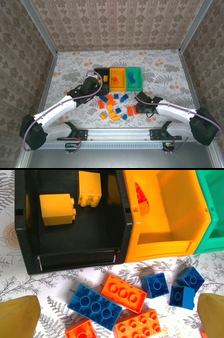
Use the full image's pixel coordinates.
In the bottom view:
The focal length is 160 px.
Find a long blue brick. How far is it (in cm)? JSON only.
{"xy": [94, 306], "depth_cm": 20.5}
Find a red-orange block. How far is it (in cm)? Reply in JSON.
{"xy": [123, 293], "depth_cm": 23.2}
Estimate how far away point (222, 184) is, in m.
0.315
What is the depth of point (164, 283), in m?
0.241
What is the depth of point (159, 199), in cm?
30.3
